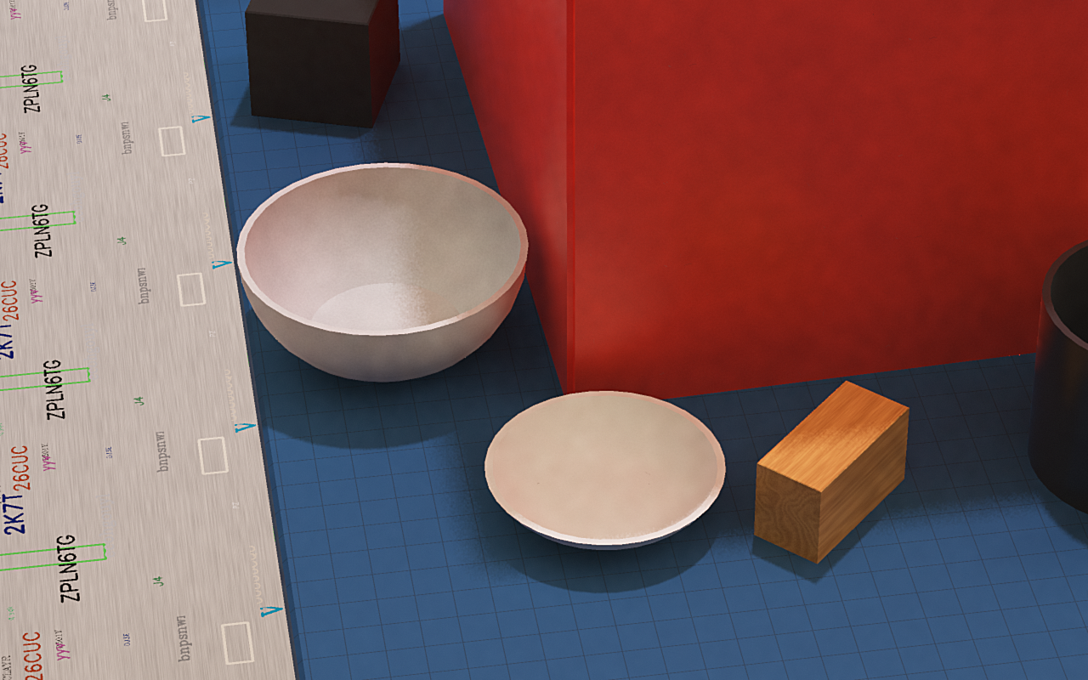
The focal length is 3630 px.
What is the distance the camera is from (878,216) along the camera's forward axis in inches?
55.15

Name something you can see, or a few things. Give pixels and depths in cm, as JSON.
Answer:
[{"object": "block", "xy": [830, 472], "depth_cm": 134.4}]

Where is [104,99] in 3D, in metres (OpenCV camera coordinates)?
(-0.353, -0.193, 2.919)

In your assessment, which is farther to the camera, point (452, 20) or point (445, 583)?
point (452, 20)

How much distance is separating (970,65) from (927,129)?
3.1 centimetres

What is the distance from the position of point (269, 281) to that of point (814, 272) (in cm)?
22.1

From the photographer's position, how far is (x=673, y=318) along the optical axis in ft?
4.63

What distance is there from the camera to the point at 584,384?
1.42 meters

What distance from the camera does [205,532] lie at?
249.7cm

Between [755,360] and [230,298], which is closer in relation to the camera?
[755,360]

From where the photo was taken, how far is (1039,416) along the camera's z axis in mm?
1384

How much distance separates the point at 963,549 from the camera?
136.3cm

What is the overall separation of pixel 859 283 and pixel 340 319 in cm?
21.3

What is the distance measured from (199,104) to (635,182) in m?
1.58

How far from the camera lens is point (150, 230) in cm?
277.7

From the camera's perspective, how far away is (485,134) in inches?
61.80

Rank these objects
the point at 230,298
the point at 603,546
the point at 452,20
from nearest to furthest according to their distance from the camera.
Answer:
the point at 603,546 < the point at 452,20 < the point at 230,298

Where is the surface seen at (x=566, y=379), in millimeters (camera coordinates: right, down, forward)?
(9, 16, 1426)
